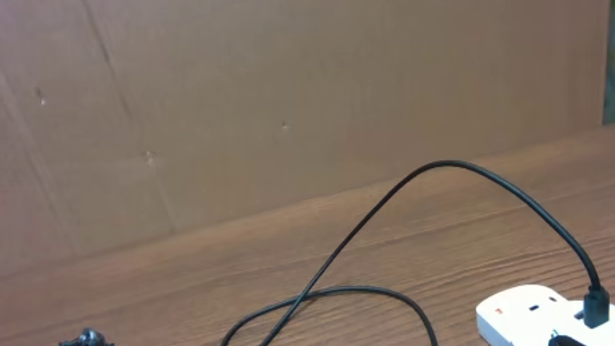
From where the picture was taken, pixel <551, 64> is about 23.5 inches away.
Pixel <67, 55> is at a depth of 22.1 inches.
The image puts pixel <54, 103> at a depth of 22.8 inches.
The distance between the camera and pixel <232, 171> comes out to 24.4 inches.
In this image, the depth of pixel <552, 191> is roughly 19.2 inches.
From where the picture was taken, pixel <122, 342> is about 16.9 inches away.
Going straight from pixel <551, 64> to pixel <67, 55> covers 25.3 inches.
